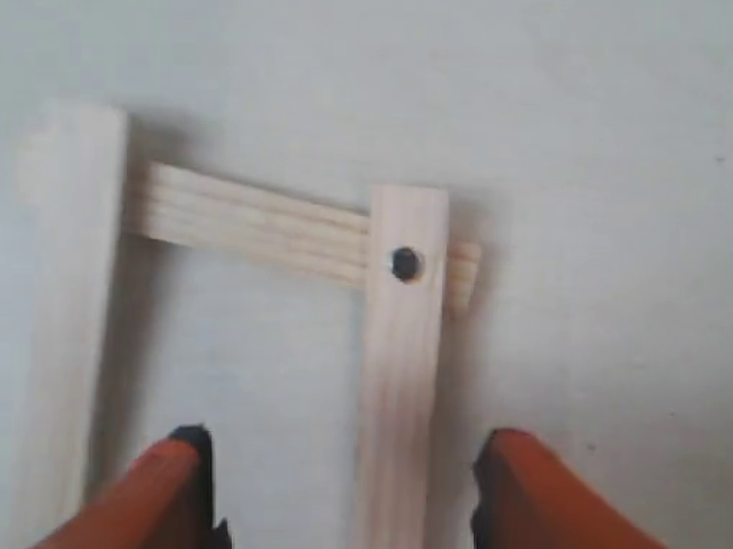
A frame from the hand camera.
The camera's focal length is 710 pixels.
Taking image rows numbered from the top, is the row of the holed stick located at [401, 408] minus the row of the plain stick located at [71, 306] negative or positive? Positive
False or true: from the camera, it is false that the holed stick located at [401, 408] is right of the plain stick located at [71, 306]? False
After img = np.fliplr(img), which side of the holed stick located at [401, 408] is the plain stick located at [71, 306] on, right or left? Right
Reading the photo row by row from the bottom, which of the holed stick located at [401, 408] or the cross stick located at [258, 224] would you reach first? The holed stick
